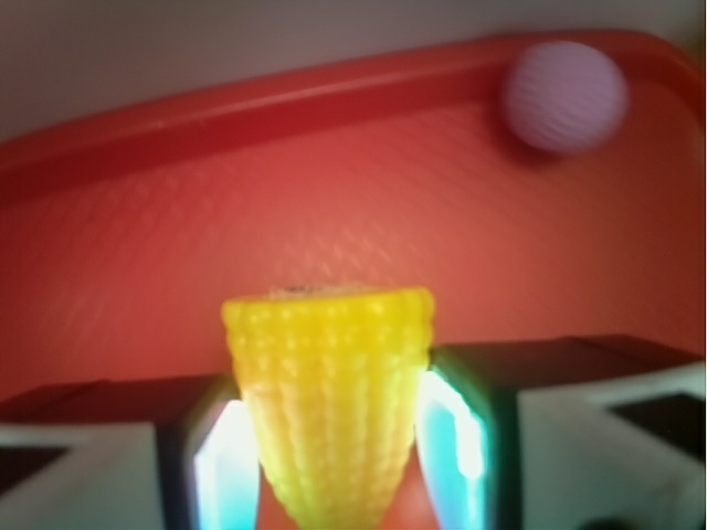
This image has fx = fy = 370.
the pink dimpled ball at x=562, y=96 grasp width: 0.044 metres.
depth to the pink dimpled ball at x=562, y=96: 0.121 metres.
